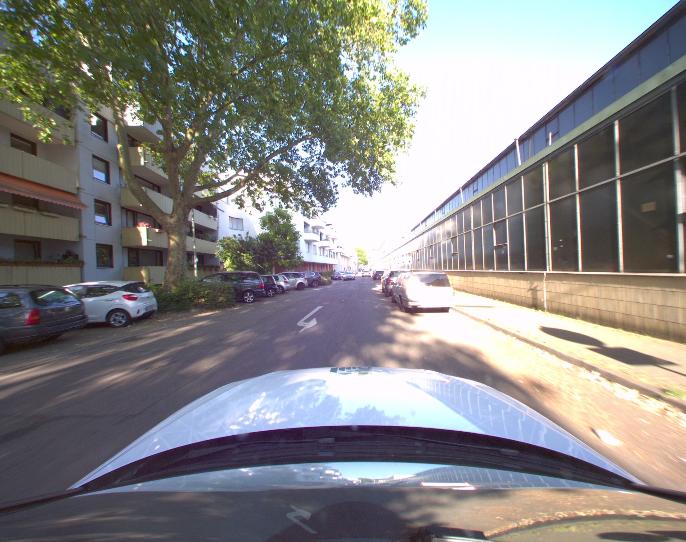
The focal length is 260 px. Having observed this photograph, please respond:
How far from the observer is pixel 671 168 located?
429cm

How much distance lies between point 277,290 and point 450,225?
1173cm

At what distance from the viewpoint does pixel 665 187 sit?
4434 millimetres

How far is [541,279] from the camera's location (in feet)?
24.5

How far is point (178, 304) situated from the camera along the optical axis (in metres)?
11.0

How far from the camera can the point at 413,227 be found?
53.9 m

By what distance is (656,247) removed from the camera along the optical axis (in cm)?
457

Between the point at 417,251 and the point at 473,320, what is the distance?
1855 centimetres

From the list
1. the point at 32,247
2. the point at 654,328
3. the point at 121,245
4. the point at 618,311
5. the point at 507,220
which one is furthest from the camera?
the point at 121,245

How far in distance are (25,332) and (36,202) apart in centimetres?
1461

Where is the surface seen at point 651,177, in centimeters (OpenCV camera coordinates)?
(543, -162, 459)

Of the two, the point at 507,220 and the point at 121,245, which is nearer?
the point at 507,220

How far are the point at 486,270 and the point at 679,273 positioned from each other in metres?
6.73

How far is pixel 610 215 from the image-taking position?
5.42m

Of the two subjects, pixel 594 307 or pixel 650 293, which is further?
pixel 594 307

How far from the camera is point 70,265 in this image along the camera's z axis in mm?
14477

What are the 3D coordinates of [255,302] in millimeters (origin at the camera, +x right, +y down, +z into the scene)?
(-5121, 1796, 14231)

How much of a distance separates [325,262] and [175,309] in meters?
43.1

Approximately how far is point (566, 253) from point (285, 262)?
26.5 meters

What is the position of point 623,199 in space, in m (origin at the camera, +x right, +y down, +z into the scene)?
(5.53, -1.38, 5.14)

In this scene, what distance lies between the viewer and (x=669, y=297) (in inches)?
170

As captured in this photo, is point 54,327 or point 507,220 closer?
point 54,327

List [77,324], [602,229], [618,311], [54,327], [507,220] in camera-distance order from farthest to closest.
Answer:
[507,220] > [77,324] > [54,327] > [602,229] > [618,311]
